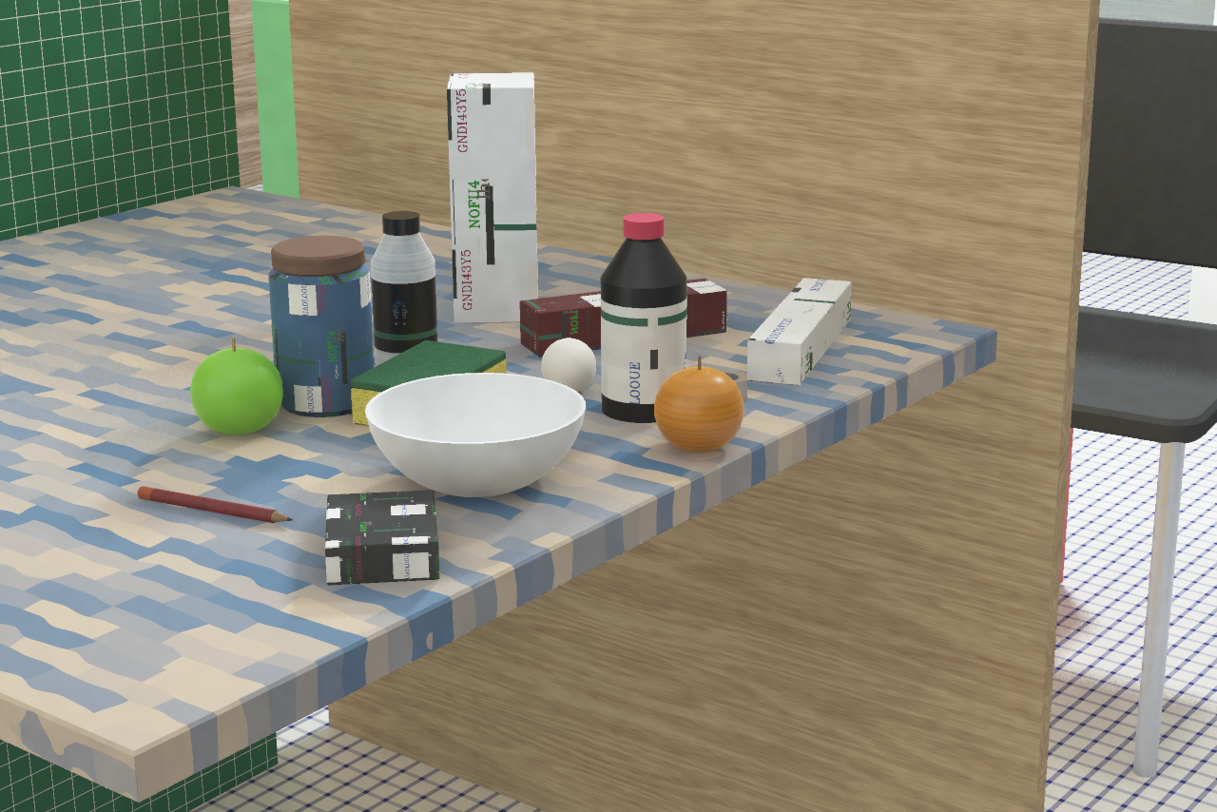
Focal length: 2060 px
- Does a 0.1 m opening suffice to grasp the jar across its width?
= Yep
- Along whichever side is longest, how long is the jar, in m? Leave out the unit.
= 0.14
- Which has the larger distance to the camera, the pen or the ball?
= ball
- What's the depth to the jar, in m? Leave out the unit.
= 1.52
